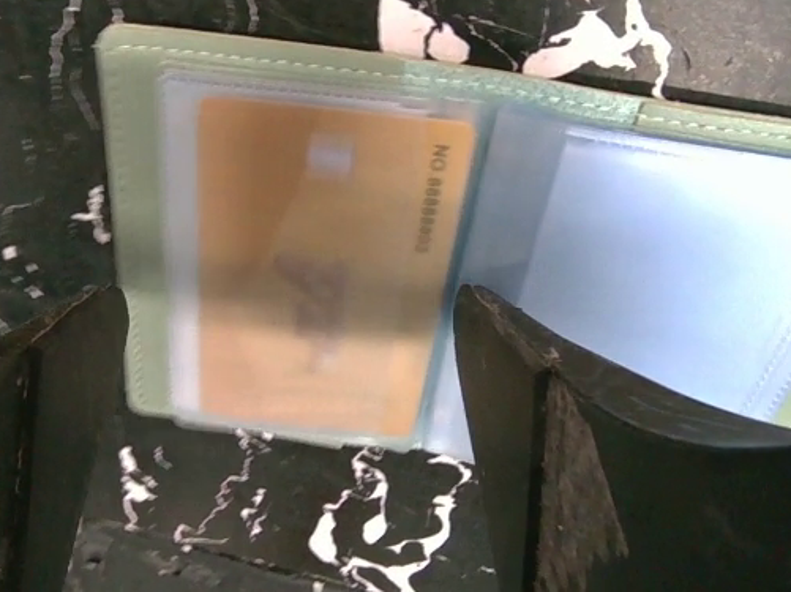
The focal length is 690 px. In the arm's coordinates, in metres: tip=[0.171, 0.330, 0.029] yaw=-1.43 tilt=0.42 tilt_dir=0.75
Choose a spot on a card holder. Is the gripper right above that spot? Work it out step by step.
Card holder: at (708, 236)
Spot straight below the gripper: (296, 277)
Error right in the image: about 0.083 m
Error up in the image: about 0.021 m
Image right, in the arm's axes = (cos(yaw), sin(yaw)) = (cos(-1.43), sin(-1.43)) = (0.140, -0.990)
Image up, in the arm's axes = (-sin(yaw), cos(yaw)) = (0.990, 0.140)
Move = error right * image right + error up * image up = 0.083 * (0.140, -0.990) + 0.021 * (0.990, 0.140) = (0.032, -0.079) m
Goal = tip + move = (0.171, 0.330) + (0.032, -0.079) = (0.203, 0.251) m
Distance to move = sqrt(0.032^2 + (-0.079)^2) = 0.085 m
Lined up (within 0.02 m)? 0.085 >= 0.02, so no
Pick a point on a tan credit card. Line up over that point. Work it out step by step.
Tan credit card: at (332, 182)
Spot straight below the gripper: (296, 277)
Error right in the image: about 0.008 m
Error up in the image: about 0.025 m
Image right, in the arm's axes = (cos(yaw), sin(yaw)) = (cos(-1.43), sin(-1.43)) = (0.140, -0.990)
Image up, in the arm's axes = (-sin(yaw), cos(yaw)) = (0.990, 0.140)
Move = error right * image right + error up * image up = 0.008 * (0.140, -0.990) + 0.025 * (0.990, 0.140) = (0.026, -0.004) m
Goal = tip + move = (0.171, 0.330) + (0.026, -0.004) = (0.197, 0.326) m
Distance to move = sqrt(0.026^2 + (-0.004)^2) = 0.026 m
Lined up to begin with (within 0.02 m)? 0.026 >= 0.02, so no
